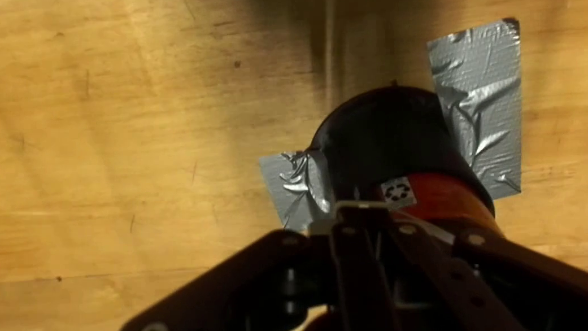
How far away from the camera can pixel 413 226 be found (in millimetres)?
132

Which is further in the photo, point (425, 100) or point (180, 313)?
point (425, 100)

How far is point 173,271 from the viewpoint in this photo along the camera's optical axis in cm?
32.9

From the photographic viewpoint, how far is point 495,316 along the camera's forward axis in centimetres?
8.6

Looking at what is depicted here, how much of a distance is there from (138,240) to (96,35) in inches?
6.07

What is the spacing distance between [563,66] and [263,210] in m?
0.204

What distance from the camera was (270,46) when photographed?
0.758 ft

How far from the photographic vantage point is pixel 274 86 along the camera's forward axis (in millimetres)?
244

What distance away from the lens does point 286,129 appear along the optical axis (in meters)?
0.260

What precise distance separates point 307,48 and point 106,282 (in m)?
0.249

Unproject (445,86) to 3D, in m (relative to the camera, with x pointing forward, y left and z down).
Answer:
(0.246, -0.089, -0.047)

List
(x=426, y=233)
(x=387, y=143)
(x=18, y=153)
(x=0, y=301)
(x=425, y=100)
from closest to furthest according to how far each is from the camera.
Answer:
(x=426, y=233), (x=387, y=143), (x=425, y=100), (x=18, y=153), (x=0, y=301)

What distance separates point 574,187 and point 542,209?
2.5cm

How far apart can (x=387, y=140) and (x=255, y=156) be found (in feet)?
0.299

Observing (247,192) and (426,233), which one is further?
(247,192)

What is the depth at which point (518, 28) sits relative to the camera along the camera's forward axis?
0.747ft

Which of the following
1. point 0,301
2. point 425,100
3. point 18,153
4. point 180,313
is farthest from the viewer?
point 0,301

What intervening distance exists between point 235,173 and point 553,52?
0.201 m

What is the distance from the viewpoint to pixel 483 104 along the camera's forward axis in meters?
0.253

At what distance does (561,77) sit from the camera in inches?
9.65

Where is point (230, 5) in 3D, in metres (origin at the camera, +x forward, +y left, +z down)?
(0.219, 0.034, -0.086)

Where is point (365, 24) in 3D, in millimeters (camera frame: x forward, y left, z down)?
(226, -39, -77)

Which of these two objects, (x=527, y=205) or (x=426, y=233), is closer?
(x=426, y=233)
